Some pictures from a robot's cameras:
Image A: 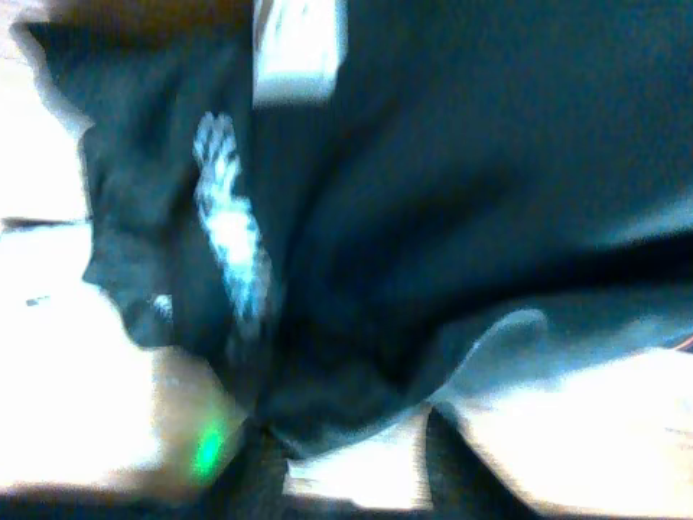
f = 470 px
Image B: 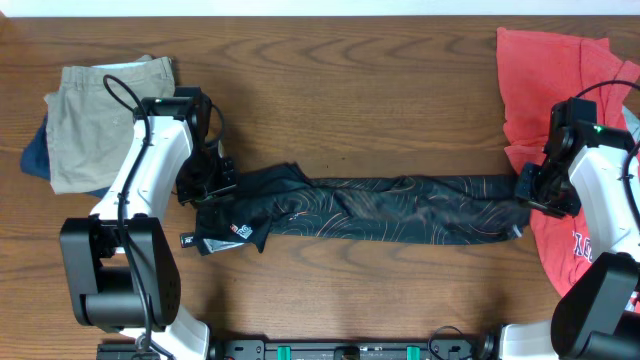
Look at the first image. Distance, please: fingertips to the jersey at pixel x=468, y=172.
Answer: 3.3 inches
